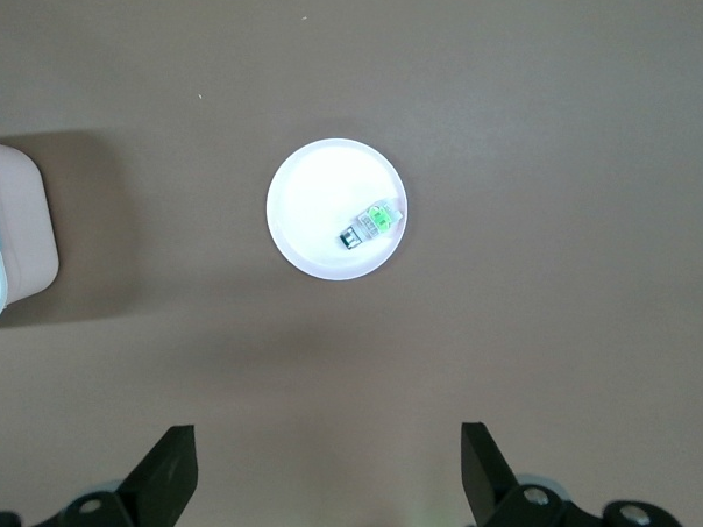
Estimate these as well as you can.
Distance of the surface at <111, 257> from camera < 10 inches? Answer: no
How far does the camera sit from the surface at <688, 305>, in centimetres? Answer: Roughly 61 centimetres from the viewpoint.
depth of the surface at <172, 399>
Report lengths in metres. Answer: 0.65 metres, roughly.
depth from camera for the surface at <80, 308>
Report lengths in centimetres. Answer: About 64 centimetres from the camera.
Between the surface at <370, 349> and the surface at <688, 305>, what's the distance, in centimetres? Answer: 45 centimetres or so.
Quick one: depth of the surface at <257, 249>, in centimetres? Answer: Roughly 62 centimetres from the viewpoint.
